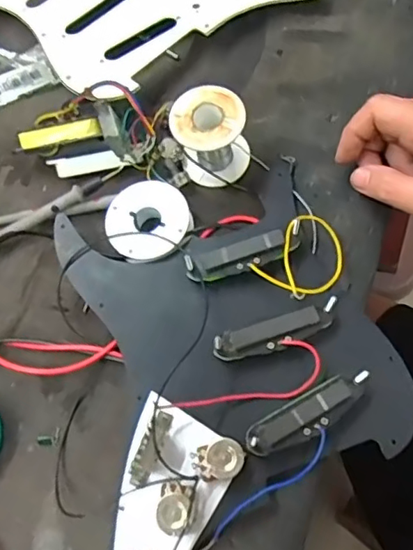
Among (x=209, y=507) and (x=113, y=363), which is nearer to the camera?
(x=209, y=507)

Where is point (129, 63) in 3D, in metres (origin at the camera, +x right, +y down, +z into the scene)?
(-0.063, -0.172, 0.444)

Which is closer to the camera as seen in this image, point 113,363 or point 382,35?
point 113,363

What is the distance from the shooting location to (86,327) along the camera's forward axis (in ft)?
1.319

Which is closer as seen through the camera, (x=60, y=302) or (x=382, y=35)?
(x=60, y=302)

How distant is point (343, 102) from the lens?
0.438 m

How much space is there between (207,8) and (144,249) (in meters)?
0.225

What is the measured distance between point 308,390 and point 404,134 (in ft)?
0.599

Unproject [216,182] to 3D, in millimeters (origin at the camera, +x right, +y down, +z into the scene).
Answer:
(8, -72, 425)

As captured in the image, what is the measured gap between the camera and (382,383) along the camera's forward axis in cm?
36.1

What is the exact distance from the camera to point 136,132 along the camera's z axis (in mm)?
413

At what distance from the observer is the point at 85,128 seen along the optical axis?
0.424 meters

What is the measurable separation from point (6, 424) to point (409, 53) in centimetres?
43.1

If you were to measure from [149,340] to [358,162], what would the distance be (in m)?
0.201

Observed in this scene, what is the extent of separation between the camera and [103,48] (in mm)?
459

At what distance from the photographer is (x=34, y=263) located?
430mm

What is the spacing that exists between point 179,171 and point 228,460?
8.40 inches

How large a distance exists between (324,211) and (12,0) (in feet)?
1.129

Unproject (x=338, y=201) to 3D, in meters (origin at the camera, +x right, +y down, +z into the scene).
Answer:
(0.100, -0.056, 0.413)

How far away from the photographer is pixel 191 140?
15.21 inches

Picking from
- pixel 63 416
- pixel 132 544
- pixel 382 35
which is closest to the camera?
pixel 132 544

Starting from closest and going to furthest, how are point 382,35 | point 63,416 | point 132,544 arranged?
point 132,544
point 63,416
point 382,35

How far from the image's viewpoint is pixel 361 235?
1.315 feet
